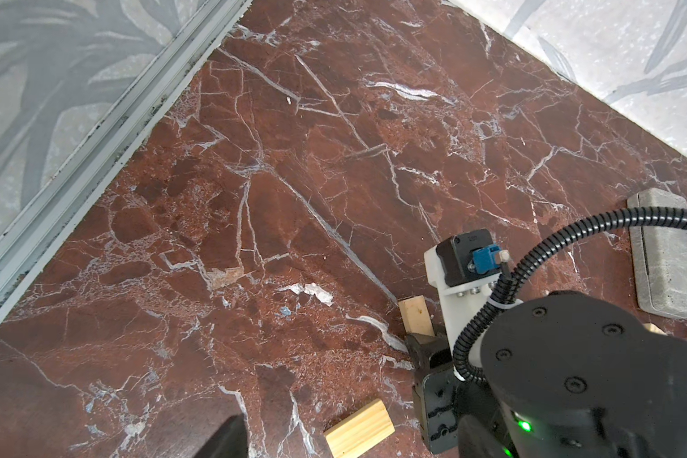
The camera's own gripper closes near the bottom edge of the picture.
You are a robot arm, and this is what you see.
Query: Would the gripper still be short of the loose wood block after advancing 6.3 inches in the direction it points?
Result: No.
